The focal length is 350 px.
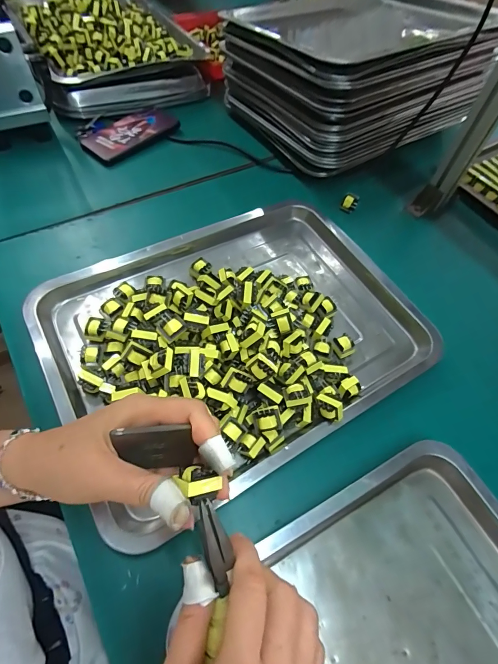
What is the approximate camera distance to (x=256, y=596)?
0.18m

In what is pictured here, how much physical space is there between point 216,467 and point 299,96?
49.5cm

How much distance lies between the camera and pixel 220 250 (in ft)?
1.51

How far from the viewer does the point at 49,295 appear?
1.244 ft

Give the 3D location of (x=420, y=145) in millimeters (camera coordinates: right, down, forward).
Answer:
(300, -325, 604)

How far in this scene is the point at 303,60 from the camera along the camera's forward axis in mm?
425

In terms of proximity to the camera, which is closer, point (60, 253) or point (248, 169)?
point (60, 253)

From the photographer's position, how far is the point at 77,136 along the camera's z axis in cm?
58.0

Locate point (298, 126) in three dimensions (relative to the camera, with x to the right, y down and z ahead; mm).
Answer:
(73, -303, 511)

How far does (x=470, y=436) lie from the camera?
43.9 centimetres

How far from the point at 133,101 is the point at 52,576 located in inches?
27.74

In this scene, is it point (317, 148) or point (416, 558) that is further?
point (317, 148)

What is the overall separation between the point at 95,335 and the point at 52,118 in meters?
0.45

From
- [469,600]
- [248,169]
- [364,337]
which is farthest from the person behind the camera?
[248,169]

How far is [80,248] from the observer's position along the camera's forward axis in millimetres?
443

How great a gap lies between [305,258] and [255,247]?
7.1cm

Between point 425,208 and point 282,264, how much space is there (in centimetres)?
25.7

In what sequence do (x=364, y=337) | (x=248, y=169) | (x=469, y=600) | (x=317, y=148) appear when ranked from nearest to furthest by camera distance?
(x=469, y=600)
(x=364, y=337)
(x=317, y=148)
(x=248, y=169)

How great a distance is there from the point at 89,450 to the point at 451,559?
0.31 m

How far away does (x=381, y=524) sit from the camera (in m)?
0.30

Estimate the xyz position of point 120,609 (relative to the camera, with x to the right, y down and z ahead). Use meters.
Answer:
(-0.098, 0.211, 0.263)

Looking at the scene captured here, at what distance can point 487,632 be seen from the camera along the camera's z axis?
273 mm

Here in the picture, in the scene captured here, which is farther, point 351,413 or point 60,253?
point 60,253
